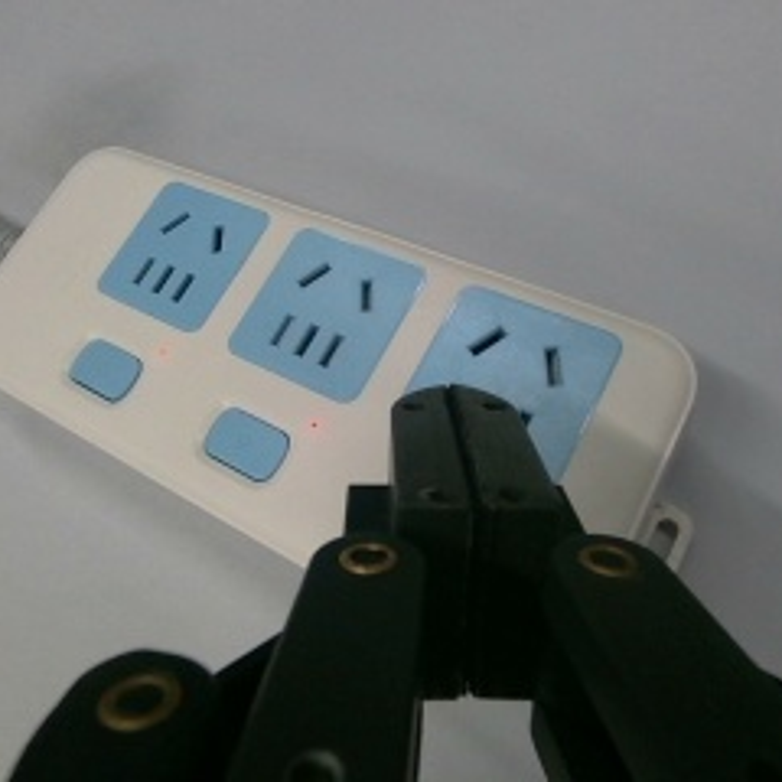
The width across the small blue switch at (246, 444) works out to 1.1cm.
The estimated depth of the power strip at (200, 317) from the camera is 15.8cm.
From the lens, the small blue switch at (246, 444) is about 14.3cm away.
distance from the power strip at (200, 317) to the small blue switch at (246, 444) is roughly 3.4cm
